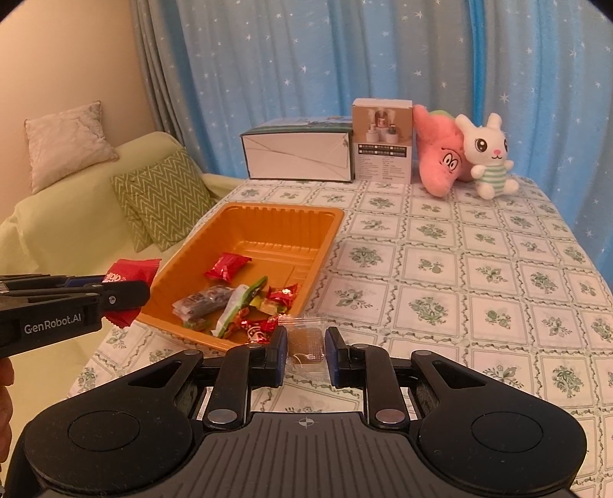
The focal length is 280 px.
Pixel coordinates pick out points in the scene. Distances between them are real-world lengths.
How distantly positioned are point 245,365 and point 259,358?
0.046 feet

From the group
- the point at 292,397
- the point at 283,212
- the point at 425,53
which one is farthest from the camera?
the point at 425,53

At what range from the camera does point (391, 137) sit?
0.557m

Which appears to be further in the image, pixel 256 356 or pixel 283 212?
pixel 283 212

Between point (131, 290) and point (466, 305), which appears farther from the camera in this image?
point (466, 305)

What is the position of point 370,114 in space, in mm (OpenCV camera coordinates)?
(138, -321, 541)

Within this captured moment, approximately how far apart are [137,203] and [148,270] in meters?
1.112

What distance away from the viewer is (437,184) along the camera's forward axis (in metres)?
0.524

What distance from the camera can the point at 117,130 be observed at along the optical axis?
1.180 metres

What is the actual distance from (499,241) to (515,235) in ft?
0.160

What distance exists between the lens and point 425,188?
23.20 inches

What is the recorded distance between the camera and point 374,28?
0.614 metres

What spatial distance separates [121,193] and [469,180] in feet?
4.308

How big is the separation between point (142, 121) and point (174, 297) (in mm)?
1482

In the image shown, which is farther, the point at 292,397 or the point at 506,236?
the point at 506,236

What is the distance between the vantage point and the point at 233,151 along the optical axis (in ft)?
4.202

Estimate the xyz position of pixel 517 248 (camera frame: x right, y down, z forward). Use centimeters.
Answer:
(36.5, -2.9, 39.4)

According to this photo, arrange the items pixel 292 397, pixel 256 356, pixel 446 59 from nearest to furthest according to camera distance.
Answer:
pixel 256 356
pixel 292 397
pixel 446 59

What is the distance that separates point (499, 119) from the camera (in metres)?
0.473

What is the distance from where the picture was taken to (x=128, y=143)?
1.148 m

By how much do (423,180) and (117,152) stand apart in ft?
4.329

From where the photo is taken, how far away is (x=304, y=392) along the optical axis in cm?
28.0

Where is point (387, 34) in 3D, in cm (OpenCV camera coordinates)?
(24.2, -67.8, 61.2)
